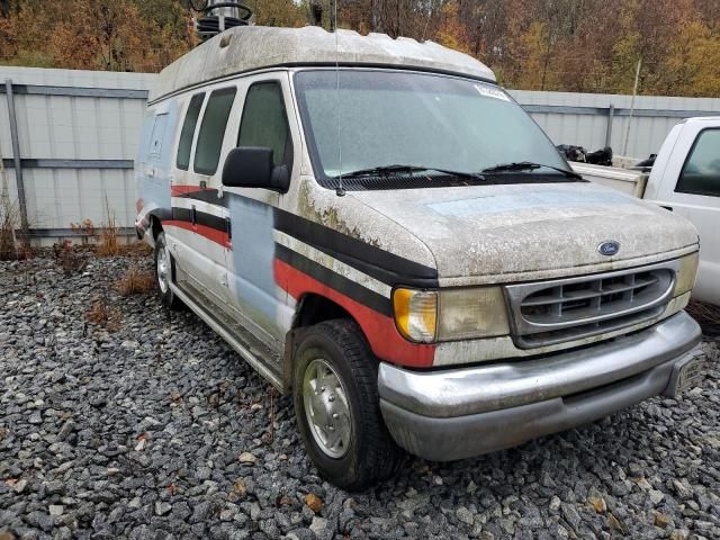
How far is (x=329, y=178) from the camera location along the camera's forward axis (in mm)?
3127

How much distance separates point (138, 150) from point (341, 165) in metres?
4.39

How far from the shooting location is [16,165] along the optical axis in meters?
8.39

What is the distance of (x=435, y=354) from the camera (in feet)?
8.14

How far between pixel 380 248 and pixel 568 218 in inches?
36.5

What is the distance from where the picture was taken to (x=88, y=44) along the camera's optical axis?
18031 mm

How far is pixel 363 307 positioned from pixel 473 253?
58 cm

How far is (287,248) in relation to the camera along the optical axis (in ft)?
11.0

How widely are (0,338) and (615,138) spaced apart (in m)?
9.65

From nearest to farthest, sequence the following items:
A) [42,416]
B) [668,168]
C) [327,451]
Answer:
1. [327,451]
2. [42,416]
3. [668,168]

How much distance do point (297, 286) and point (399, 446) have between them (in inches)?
42.3

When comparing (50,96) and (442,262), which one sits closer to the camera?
(442,262)

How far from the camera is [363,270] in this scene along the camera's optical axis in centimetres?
270

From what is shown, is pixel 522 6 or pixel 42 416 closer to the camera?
pixel 42 416

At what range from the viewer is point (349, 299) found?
284cm

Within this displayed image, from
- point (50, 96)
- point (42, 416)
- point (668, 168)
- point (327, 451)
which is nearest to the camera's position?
point (327, 451)

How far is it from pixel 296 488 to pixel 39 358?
114 inches

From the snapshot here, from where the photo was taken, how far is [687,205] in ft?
16.6

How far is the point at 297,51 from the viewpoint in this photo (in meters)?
3.56

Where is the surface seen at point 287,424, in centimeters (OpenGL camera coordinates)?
(-47, -99, -381)

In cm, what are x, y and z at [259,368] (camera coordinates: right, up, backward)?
(-63, -62, -370)

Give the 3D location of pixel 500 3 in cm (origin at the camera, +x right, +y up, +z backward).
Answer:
(500, 950, -2116)
